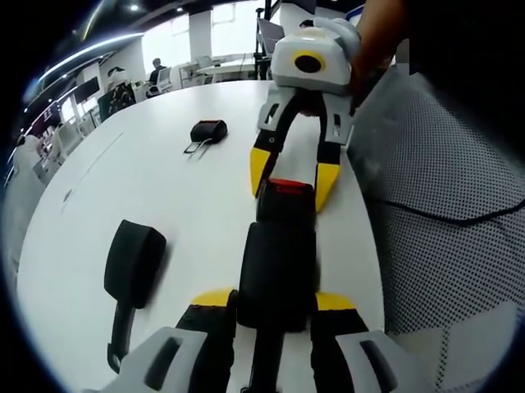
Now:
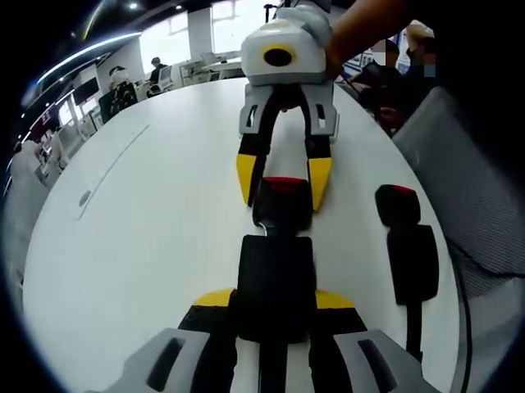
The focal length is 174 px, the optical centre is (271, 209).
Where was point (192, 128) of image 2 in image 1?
[147, 134]
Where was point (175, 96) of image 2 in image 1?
[154, 101]
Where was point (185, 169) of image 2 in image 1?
[127, 171]
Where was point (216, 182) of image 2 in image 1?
[140, 181]
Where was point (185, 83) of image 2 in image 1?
[184, 84]
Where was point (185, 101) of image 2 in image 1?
[157, 108]
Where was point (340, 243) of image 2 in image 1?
[201, 236]
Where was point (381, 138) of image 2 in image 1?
hidden
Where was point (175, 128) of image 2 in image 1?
[137, 135]
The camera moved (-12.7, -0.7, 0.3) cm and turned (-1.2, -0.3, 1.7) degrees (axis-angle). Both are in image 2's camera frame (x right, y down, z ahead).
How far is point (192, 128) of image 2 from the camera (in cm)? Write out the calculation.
Same point in image 1: (147, 134)
Lens distortion: too large to triangulate
Estimated depth ≈ 28.7 cm
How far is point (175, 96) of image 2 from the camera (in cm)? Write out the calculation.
Same point in image 1: (154, 101)
Lens distortion: too large to triangulate
Estimated depth ≈ 49.3 cm
